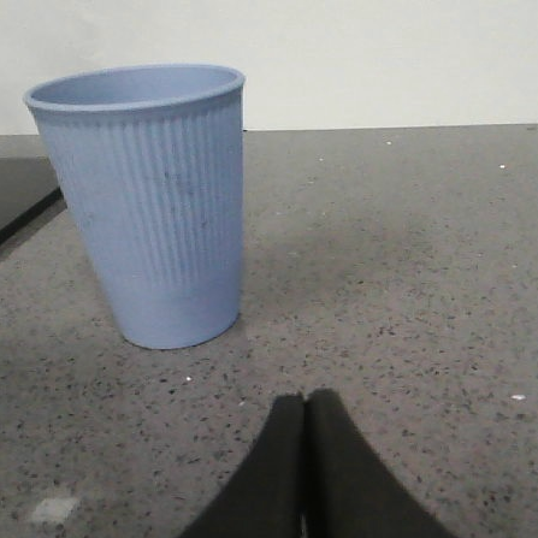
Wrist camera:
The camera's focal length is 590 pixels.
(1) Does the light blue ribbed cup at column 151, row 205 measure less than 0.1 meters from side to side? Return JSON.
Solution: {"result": true}
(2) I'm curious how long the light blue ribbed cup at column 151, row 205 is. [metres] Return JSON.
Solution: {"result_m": 0.120}
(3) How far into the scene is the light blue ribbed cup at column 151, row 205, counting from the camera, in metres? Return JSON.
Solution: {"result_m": 0.215}
